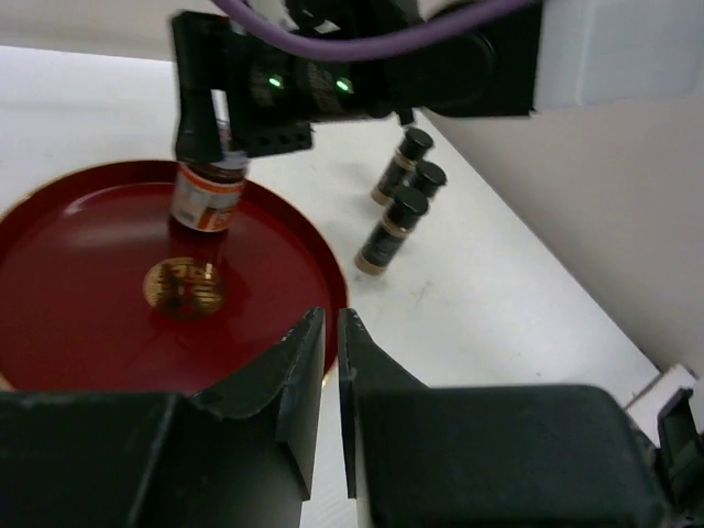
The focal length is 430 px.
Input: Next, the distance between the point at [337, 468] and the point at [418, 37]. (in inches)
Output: Best guess: 12.0 inches.
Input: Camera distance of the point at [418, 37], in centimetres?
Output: 19.7 centimetres from the camera.
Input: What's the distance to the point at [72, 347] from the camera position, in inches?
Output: I'd say 12.6 inches.
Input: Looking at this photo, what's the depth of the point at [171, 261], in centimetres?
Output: 40.0 centimetres or so.
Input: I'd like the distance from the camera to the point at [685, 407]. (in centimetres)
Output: I'd estimate 35.7 centimetres.
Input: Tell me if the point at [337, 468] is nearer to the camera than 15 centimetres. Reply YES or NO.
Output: NO.
